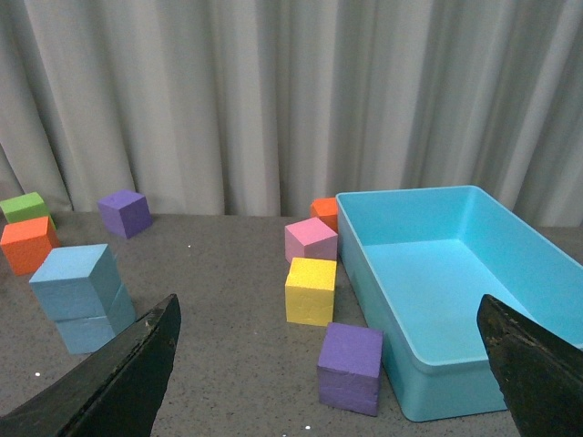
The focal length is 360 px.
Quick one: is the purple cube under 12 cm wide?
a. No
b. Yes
b.
